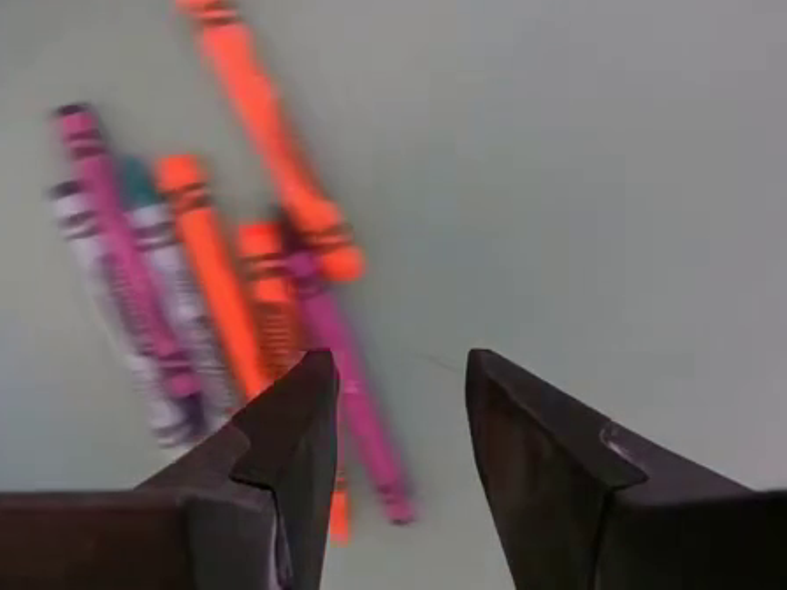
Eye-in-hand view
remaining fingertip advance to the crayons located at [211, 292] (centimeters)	3
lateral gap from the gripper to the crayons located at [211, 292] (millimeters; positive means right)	-42
